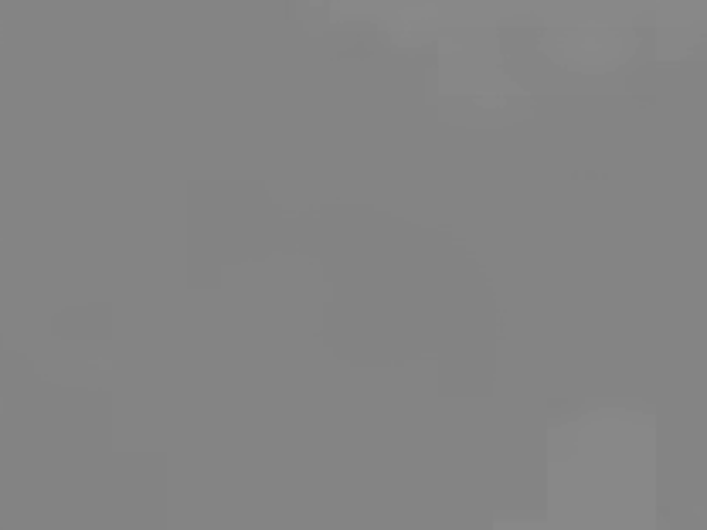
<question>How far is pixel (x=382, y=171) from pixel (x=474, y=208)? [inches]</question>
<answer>About 2.2 inches</answer>
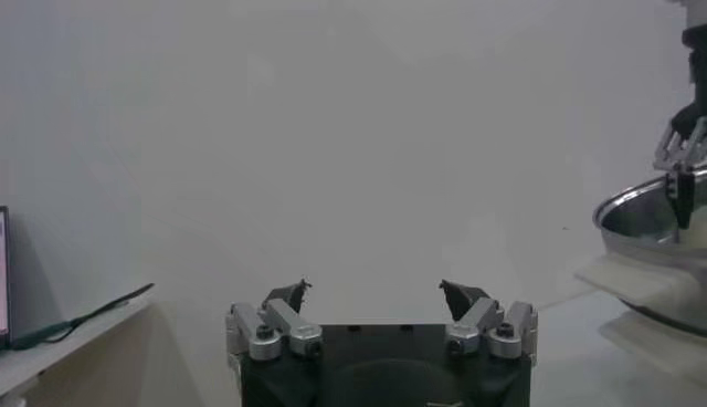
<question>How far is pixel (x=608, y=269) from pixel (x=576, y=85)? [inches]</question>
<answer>About 16.5 inches</answer>
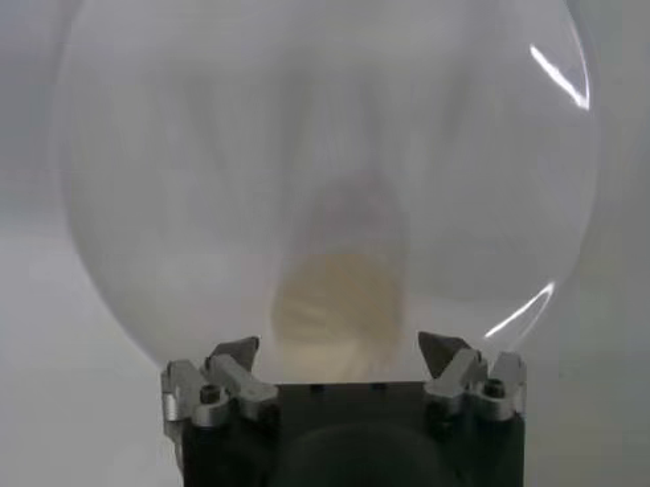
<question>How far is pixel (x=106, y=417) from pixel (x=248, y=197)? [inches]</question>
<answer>About 6.5 inches</answer>
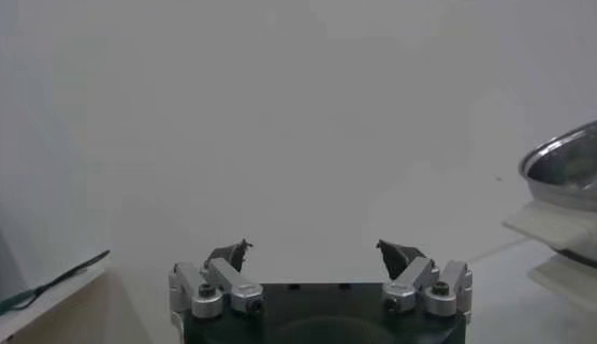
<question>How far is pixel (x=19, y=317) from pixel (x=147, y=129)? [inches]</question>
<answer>About 13.6 inches</answer>
